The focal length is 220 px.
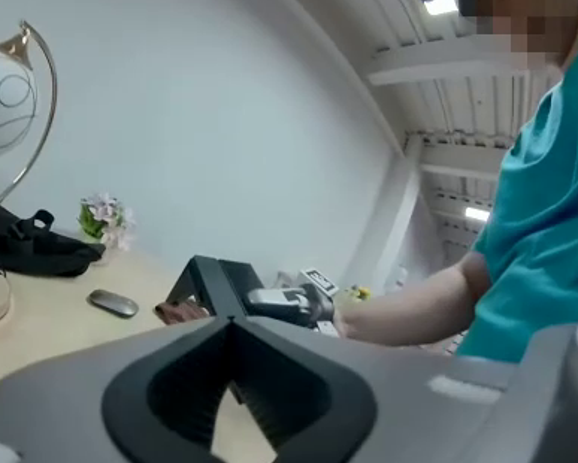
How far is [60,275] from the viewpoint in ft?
0.99

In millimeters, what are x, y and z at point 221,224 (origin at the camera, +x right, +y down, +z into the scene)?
(-401, -38, 1321)

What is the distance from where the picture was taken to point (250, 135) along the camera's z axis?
4.159 feet

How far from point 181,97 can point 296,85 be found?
0.81 metres

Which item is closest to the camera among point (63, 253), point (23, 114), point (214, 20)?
point (63, 253)

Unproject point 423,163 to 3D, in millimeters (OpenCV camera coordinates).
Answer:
(1706, -795, 2715)

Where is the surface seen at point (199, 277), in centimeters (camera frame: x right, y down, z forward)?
(-11.0, 6.0, 26.6)

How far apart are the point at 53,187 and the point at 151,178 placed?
488mm

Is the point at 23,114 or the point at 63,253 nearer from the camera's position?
the point at 63,253

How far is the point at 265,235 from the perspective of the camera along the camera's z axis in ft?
5.21

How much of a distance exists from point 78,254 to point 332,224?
196.2 cm

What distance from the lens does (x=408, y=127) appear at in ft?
8.44

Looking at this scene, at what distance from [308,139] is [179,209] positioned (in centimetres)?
104.2

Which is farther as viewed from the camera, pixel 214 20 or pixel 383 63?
pixel 383 63

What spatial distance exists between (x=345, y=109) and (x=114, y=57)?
1.72 m

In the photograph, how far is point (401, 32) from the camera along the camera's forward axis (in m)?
1.39

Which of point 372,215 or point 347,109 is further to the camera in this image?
point 372,215

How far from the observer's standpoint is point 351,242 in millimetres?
2476

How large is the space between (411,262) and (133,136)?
445.9cm

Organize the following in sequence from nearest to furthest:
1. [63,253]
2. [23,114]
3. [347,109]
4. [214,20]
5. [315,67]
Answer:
[63,253] → [23,114] → [214,20] → [315,67] → [347,109]

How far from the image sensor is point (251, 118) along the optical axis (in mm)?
1240

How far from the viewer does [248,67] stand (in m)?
1.12

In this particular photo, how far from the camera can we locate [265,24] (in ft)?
3.58
